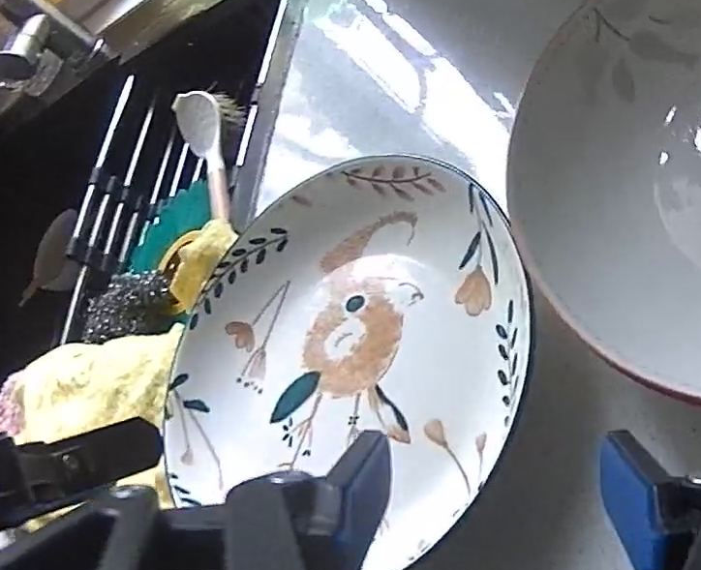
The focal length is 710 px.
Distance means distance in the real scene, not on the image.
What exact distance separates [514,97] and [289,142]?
145mm

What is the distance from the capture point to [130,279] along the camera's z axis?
54.7cm

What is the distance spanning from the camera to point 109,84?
28.20 inches

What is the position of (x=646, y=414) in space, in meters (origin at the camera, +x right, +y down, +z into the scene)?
(0.095, 0.043, 0.217)

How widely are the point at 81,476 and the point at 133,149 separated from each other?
487 mm

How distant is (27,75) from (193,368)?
48.4 cm

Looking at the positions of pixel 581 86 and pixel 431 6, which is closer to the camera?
pixel 581 86

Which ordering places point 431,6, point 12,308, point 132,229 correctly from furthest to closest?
point 12,308 > point 132,229 > point 431,6

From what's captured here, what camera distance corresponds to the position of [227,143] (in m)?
0.583

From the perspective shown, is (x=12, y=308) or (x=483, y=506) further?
(x=12, y=308)

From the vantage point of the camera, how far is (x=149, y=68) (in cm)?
65.4

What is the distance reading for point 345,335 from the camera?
0.309 metres

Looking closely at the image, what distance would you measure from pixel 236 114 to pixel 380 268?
1.090ft

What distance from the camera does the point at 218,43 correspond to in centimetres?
60.7

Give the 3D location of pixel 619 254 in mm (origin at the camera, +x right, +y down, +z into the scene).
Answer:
(86, -10, 220)

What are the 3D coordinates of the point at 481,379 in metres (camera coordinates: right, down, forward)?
(0.047, 0.034, 0.254)

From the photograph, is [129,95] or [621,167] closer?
[621,167]

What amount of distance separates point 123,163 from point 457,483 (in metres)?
0.504

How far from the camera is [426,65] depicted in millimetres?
359

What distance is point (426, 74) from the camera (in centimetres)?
35.5

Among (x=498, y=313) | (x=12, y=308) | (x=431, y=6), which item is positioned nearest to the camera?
(x=498, y=313)

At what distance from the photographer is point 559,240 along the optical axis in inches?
8.75

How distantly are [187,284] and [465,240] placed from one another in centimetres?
20.3
